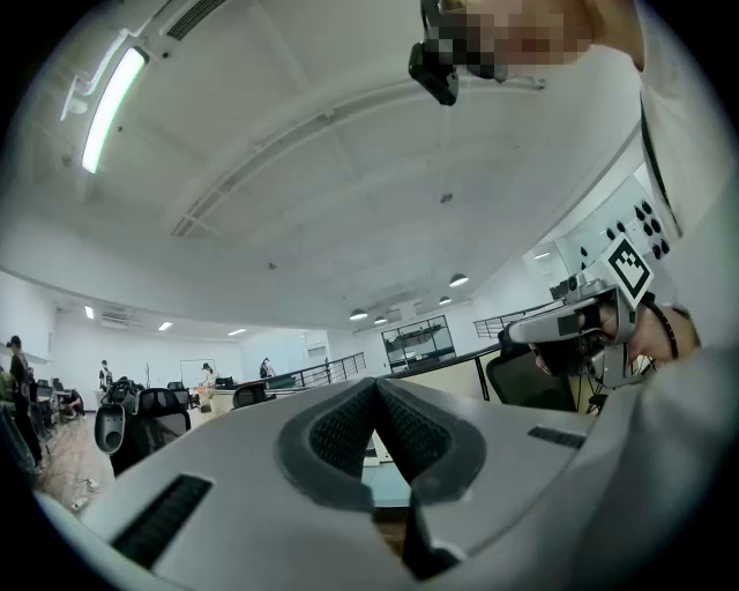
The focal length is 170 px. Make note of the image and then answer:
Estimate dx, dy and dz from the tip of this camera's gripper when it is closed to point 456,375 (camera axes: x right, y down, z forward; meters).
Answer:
(0.613, 0.550, 1.013)

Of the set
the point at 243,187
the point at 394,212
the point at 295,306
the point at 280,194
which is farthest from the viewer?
the point at 295,306

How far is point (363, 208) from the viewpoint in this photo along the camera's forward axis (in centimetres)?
295.2

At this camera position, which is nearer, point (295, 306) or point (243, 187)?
point (243, 187)

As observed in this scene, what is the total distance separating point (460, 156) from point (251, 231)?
12.492ft

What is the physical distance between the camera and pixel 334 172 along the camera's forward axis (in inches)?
87.31

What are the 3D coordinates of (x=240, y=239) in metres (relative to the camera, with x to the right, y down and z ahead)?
(-2.485, -1.021, 2.793)

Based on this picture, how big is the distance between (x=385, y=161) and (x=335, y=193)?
0.922 m

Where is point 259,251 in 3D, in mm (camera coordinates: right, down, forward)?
(-2340, -878, 3229)

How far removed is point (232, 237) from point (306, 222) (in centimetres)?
145.6

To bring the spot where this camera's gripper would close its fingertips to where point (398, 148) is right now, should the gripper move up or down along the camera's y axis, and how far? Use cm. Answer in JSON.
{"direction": "up", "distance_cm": 211.1}

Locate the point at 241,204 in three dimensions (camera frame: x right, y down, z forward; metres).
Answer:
(-2.011, -1.374, 2.175)

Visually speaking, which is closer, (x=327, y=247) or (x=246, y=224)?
(x=246, y=224)

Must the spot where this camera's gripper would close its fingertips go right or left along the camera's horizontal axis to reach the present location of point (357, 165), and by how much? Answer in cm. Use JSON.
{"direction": "left", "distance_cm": 20.9}

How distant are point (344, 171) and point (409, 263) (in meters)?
3.193

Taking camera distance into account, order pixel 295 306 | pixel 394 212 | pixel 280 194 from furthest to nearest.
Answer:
pixel 295 306 → pixel 394 212 → pixel 280 194

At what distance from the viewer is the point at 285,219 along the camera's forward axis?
275.7 cm

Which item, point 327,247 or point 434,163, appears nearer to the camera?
point 434,163

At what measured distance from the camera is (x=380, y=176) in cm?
243.1

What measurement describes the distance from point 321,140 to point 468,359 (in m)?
2.809

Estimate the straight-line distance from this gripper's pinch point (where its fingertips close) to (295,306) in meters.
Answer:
4.747

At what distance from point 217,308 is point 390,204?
3665mm

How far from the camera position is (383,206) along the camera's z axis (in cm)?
298.7

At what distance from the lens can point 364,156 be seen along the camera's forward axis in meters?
2.082

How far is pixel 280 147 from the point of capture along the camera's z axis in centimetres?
151.5

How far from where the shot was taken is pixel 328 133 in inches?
65.42

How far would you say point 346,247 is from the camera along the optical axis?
3.841 metres
